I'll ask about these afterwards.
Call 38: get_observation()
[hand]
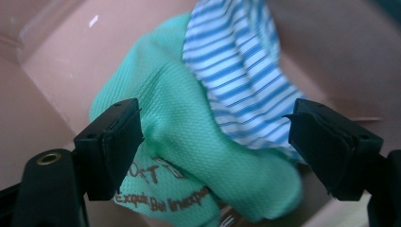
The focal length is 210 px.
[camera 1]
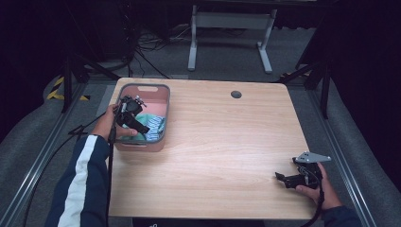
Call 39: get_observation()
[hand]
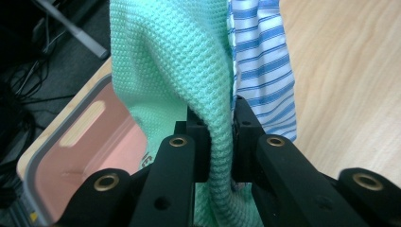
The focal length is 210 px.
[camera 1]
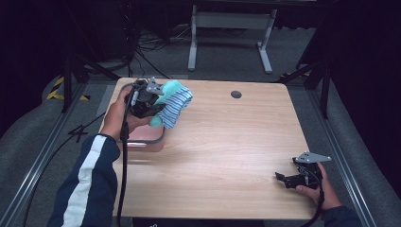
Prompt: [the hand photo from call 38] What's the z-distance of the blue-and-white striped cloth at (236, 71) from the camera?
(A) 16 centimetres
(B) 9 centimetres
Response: A

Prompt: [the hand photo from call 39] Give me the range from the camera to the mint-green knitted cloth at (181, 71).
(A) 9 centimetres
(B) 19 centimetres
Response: A

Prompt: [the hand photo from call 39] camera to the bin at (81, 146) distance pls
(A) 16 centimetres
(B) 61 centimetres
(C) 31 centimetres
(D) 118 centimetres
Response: C

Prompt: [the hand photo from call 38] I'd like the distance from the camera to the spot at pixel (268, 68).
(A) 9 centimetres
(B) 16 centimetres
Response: B

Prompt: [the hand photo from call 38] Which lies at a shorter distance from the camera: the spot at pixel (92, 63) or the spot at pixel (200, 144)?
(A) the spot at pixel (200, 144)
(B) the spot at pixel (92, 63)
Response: A

